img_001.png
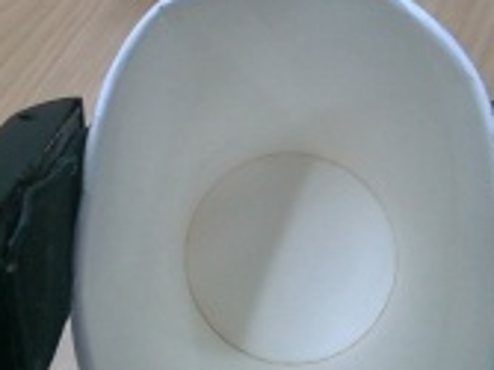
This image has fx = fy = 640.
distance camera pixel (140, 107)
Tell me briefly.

The camera is 9.2cm from pixel (140, 107).

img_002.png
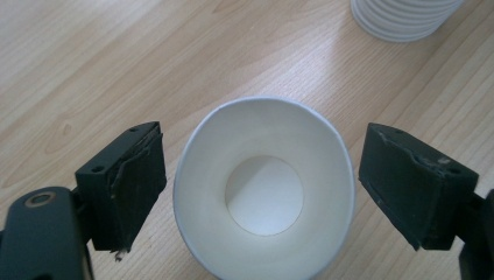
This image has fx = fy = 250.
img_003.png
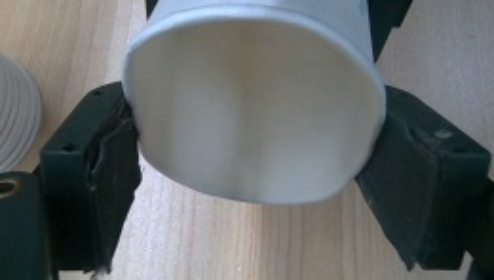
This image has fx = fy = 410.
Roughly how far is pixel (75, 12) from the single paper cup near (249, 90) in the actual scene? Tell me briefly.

approx 18.1cm

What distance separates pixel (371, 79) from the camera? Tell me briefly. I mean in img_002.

The camera is 19.0cm from pixel (371, 79).

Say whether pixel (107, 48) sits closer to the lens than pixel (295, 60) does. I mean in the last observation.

no

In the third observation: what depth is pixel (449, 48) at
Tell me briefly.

Maybe 20.3cm.

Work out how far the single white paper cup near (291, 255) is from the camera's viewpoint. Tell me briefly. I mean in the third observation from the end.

That's 11.1cm.

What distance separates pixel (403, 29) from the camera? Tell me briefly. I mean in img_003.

That's 20.8cm.

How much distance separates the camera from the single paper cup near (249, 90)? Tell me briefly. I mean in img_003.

Close to 8.7cm.

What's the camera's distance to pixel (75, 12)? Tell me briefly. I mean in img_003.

22.6cm or so.

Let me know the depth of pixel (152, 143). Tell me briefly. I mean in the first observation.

I'd estimate 9.7cm.

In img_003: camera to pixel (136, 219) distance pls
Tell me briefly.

Roughly 19.4cm from the viewpoint.

